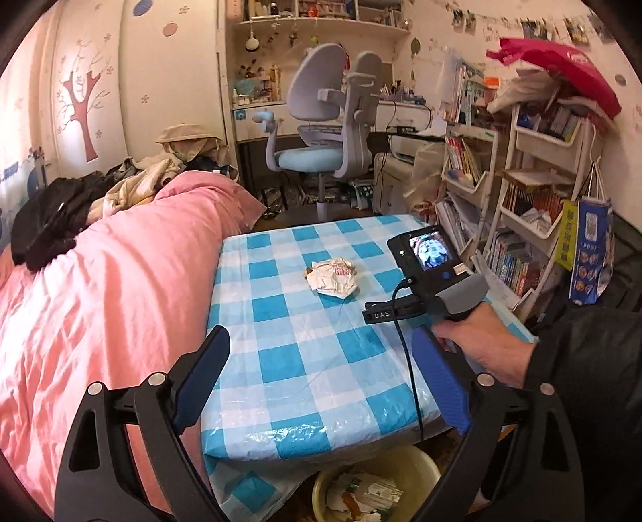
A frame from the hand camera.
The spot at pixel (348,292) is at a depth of 397 millimeters.
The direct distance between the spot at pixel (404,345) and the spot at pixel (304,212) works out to 1074 millimeters.
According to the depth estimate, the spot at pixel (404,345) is 314 millimeters from the camera.
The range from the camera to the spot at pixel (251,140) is 1233 millimeters.
